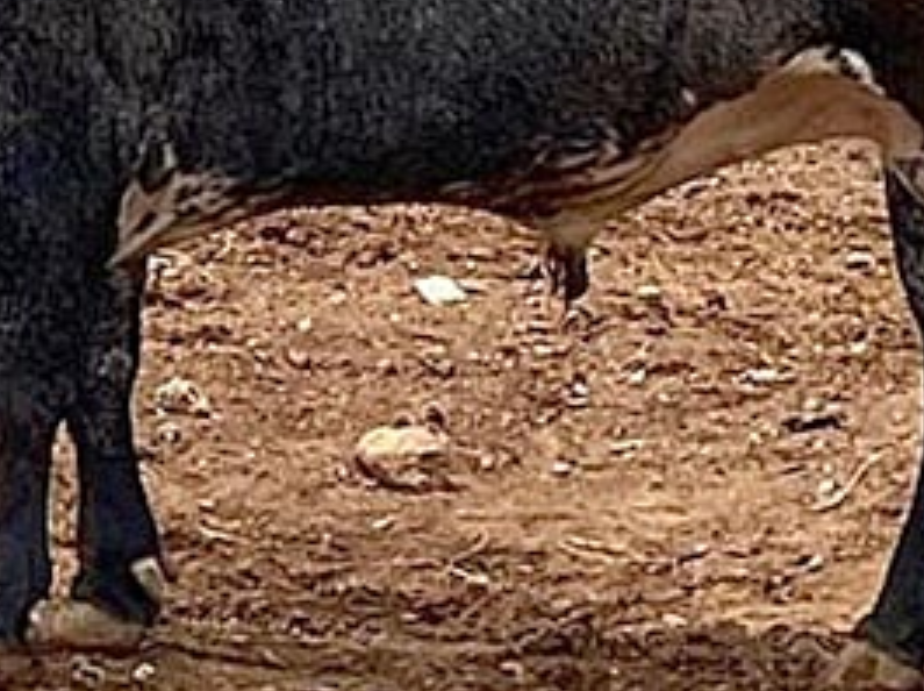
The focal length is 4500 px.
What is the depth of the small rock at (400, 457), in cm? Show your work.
Endpoints: (352, 457), (450, 457)
Real size: about 17.5 cm
Apparent size = 450 - 352 = 98 px
Distance from the camera = focal length * real size / apparent size = 4500 * 17.5 / 98 = 803.6 cm
